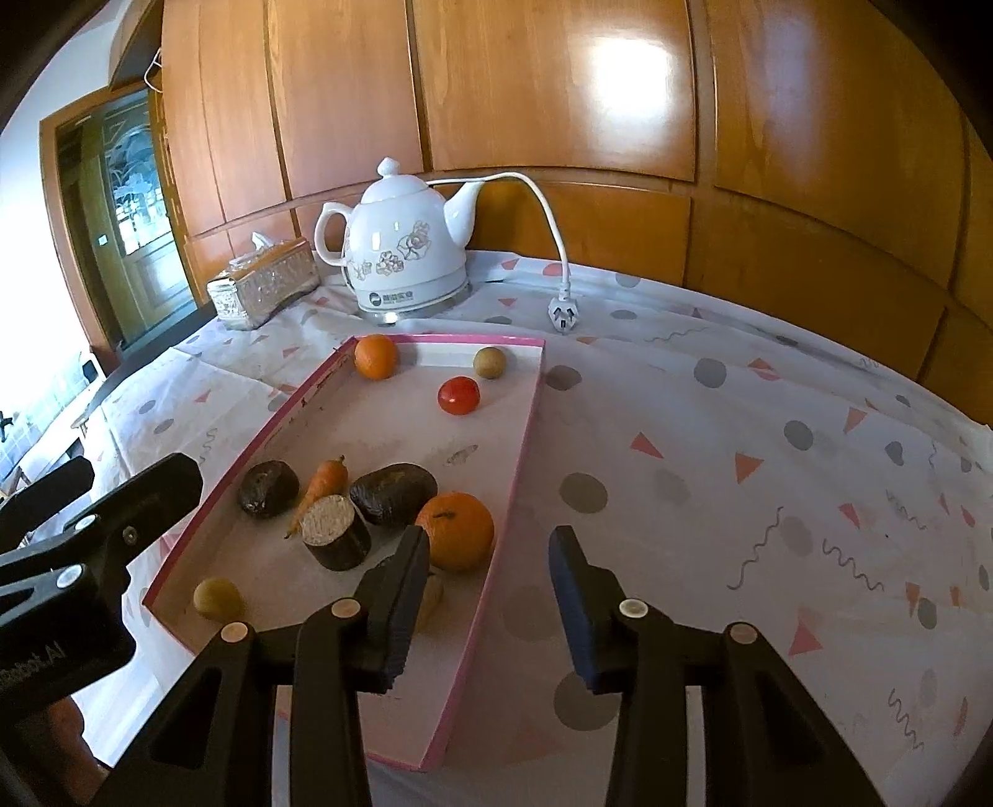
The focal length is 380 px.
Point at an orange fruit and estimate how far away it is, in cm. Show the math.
Pixel: (457, 522)
Endpoints: (443, 493), (472, 569)
Apparent span = √((472 − 443)² + (569 − 493)²) = 81 px
Actual span ≈ 3.9 cm
Depth = focal length × actual span / apparent span = 380 × 3.9 / 81 = 18.3 cm
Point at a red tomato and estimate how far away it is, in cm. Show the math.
Pixel: (460, 393)
Endpoints: (437, 395), (480, 395)
Apparent span = 480 − 437 = 43 px
Actual span ≈ 3.1 cm
Depth = focal length × actual span / apparent span = 380 × 3.1 / 43 = 27.4 cm
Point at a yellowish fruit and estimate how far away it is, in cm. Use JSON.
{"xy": [218, 601], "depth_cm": 15.8}
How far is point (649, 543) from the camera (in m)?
0.19
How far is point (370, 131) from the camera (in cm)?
45.5
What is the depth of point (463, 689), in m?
0.14
